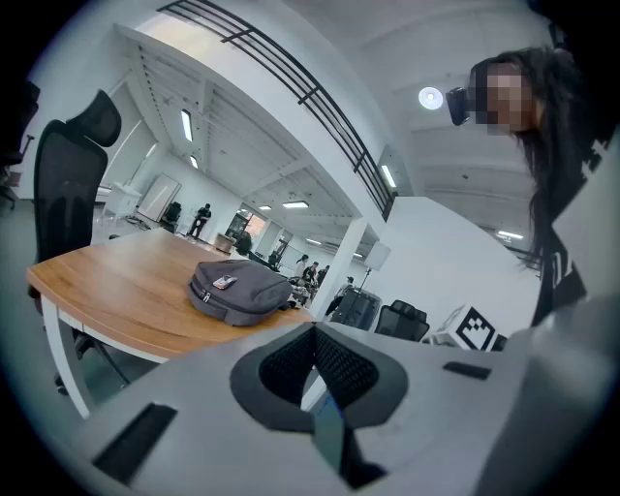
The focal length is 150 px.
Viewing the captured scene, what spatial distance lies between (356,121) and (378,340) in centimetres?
372.5

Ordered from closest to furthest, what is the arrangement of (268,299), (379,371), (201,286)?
(379,371), (201,286), (268,299)

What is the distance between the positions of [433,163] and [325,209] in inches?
131.31

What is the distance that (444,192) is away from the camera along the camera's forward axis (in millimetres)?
3444

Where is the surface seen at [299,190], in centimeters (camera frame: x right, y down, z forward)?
(-31.4, -144.7, 344.9)

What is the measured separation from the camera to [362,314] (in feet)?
7.171

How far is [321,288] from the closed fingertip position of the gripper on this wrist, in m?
2.792

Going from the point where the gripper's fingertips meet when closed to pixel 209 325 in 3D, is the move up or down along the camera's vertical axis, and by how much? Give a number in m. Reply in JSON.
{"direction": "down", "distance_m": 0.146}

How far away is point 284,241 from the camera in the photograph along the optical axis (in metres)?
5.166

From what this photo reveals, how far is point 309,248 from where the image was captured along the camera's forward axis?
5.264 metres

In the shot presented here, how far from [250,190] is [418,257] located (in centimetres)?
510.5

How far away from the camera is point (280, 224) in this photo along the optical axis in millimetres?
5299

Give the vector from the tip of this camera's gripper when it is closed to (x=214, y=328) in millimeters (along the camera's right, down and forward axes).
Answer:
(-261, 153, 199)

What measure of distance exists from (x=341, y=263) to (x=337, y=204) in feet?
4.674

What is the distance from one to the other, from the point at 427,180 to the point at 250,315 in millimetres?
5339

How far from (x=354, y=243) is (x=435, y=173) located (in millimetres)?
3410

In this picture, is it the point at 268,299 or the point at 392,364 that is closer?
the point at 392,364

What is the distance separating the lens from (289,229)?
207.69 inches

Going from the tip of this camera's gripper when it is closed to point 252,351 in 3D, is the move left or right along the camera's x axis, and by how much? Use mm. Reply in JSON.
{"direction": "left", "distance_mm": 39}

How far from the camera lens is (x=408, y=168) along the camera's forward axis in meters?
3.368

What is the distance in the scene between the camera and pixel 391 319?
1699 mm

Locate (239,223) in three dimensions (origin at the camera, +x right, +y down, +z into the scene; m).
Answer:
(-2.805, -0.992, 5.257)

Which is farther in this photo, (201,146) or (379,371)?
(201,146)

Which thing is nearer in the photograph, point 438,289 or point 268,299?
point 268,299

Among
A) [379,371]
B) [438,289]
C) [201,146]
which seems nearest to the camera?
[379,371]

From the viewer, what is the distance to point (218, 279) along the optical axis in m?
0.431

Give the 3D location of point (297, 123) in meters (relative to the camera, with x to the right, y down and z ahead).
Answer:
(-0.204, -1.747, 1.662)
